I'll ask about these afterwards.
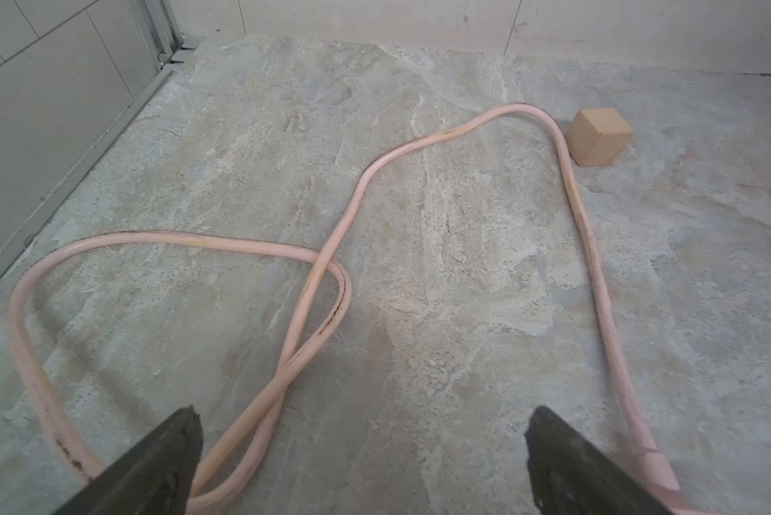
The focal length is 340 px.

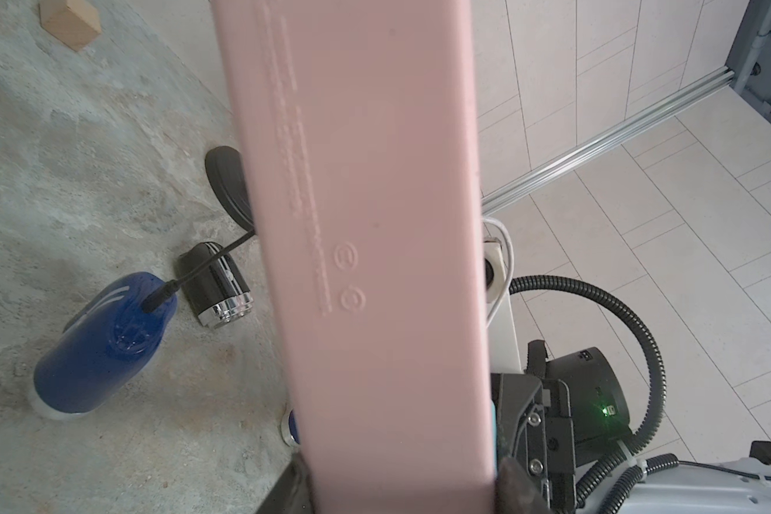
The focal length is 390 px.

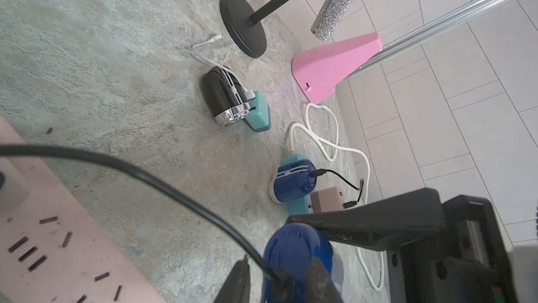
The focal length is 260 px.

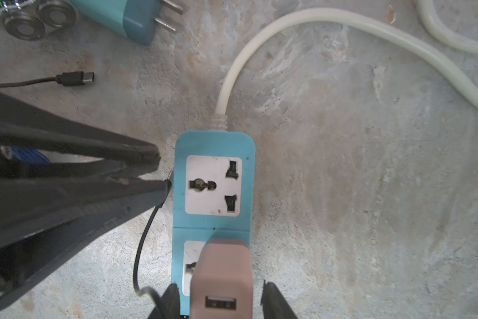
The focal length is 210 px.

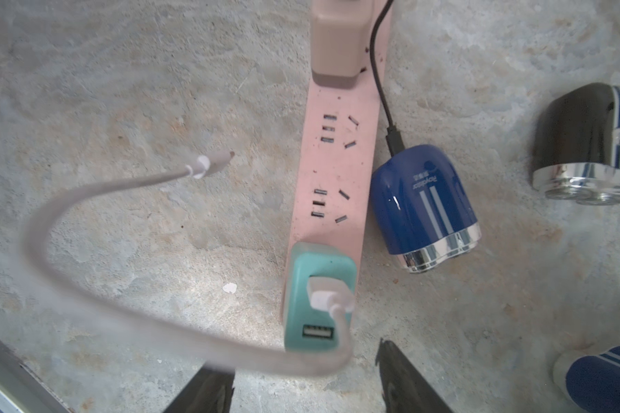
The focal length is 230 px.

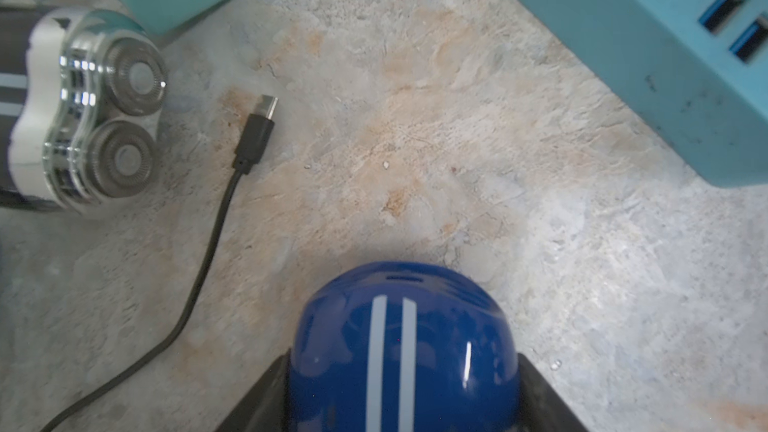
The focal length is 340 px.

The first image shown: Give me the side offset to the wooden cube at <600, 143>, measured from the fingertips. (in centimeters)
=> 17 to the right
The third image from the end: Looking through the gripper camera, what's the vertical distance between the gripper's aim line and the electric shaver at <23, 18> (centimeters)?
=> 11 up
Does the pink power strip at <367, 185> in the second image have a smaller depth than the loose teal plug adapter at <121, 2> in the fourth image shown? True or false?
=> true
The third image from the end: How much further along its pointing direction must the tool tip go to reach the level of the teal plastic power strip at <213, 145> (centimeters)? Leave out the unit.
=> 5
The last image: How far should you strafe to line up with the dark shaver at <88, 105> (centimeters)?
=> 8 to the left
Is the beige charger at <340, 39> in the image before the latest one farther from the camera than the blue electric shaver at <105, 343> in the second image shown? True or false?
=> false
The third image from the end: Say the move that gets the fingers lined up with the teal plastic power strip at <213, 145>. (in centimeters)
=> 1 to the left; 5 up
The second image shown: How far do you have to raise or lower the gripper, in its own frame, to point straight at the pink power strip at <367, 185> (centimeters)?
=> 7 up
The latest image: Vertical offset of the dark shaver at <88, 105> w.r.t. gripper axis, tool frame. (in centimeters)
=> 6 up
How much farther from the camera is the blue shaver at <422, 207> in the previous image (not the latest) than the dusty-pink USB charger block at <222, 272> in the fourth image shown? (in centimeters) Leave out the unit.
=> 5
